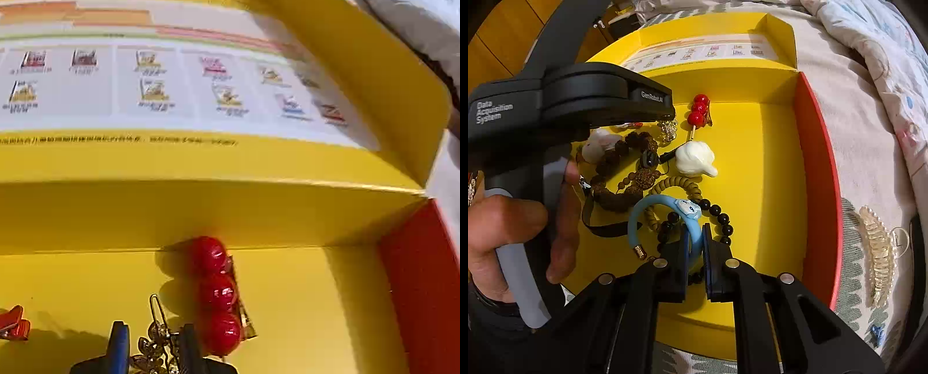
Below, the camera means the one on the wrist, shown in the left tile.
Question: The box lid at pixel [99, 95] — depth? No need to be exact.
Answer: It's about 15cm away.

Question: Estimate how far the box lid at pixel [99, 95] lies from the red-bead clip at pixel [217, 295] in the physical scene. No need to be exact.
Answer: Approximately 10cm.

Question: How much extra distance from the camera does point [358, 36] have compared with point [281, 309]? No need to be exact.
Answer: 6cm, approximately.

